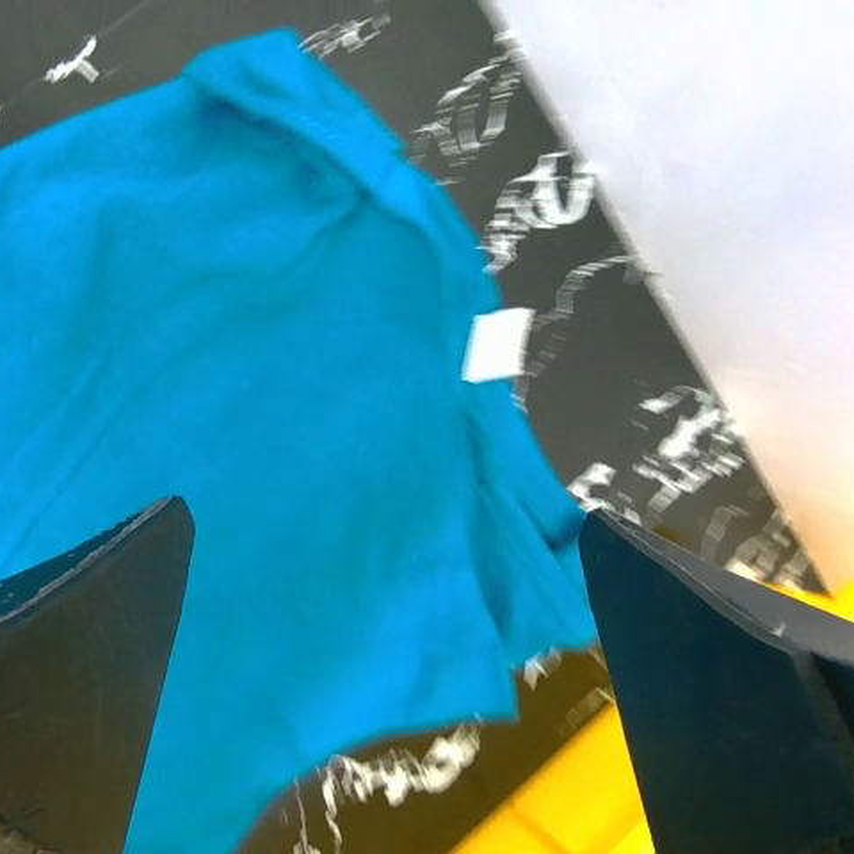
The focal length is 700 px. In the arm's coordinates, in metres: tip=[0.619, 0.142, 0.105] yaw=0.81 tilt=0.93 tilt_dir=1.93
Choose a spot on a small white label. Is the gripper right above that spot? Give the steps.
Small white label: pixel (497, 344)
Going straight down, the gripper lands at: (261, 485)
Gap right in the image ≈ 0.091 m
Gap up in the image ≈ 0.045 m
Image right, in the arm's axes = (cos(yaw), sin(yaw)) = (cos(0.81), sin(0.81)) = (0.689, 0.724)
Image up, in the arm's axes = (-sin(yaw), cos(yaw)) = (-0.724, 0.689)
Move = gap right · image right + gap up · image up = 0.091 · (0.689, 0.724) + 0.045 · (-0.724, 0.689) = (0.030, 0.097) m
New position = tip + move = (0.619, 0.142) + (0.030, 0.097) = (0.649, 0.239) m
Distance to move = √(0.030² + 0.097²) = 0.102 m
Lined up (within 0.02 m)? 0.102 ≥ 0.02, so no
